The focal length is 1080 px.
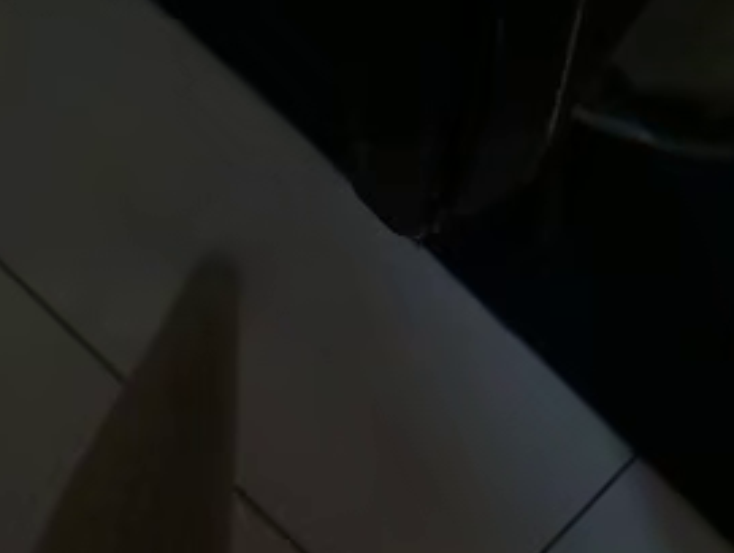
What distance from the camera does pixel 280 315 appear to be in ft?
2.154

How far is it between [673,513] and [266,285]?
0.919ft

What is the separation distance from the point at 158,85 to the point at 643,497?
1.268ft

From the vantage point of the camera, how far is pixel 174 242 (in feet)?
2.173

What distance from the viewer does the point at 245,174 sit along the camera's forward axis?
2.167 ft

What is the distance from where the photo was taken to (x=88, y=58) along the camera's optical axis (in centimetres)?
67.3

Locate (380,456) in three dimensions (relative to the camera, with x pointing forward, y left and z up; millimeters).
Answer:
(653, -8, -110)

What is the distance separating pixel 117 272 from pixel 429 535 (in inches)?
9.84

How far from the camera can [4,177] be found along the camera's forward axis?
26.47 inches

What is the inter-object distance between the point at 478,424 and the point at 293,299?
5.29 inches

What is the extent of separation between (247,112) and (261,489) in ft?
0.755

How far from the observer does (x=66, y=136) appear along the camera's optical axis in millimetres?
671

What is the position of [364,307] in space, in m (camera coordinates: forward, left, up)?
(0.655, 0.002, -0.019)

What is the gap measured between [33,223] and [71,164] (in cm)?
4.4

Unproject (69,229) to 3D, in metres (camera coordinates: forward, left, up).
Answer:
(0.668, 0.185, 0.029)

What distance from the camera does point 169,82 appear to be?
0.668 meters

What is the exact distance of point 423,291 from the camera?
0.653 meters

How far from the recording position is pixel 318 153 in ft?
2.161
